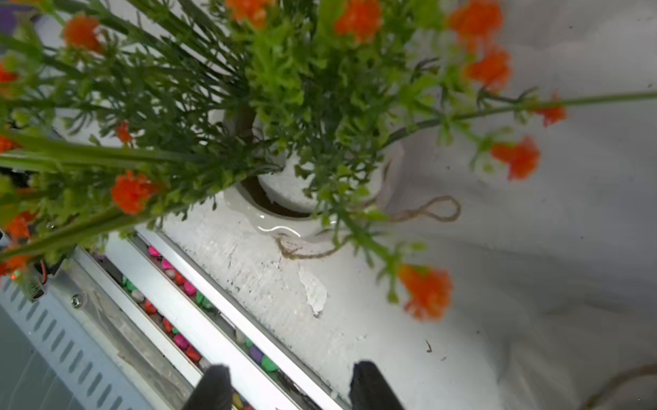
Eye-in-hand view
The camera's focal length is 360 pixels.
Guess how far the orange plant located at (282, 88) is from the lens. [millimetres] 79 millimetres
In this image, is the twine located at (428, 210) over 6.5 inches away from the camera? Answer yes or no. yes
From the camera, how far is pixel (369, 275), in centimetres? 22.8 centimetres
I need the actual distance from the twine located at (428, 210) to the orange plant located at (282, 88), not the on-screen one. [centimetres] 16.3 centimetres
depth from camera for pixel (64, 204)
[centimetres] 7.8 centimetres
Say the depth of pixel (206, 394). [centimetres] 8.1 centimetres
